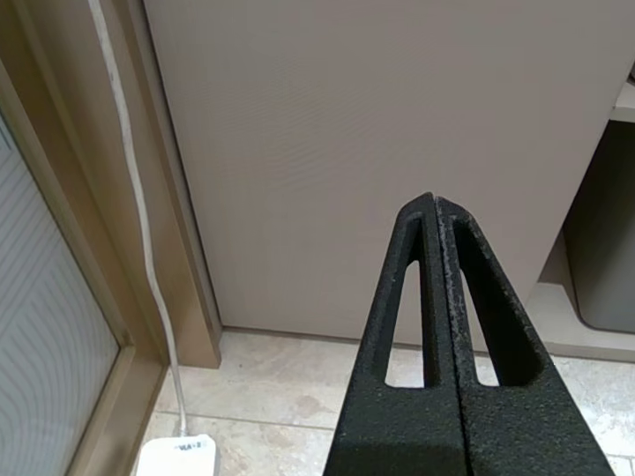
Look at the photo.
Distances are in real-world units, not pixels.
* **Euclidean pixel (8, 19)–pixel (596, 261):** 28.3 in
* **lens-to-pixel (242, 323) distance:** 35.2 in
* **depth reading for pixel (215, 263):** 30.9 in
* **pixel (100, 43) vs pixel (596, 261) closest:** pixel (100, 43)
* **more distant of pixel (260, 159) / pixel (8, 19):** pixel (260, 159)
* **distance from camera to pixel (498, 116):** 20.5 in
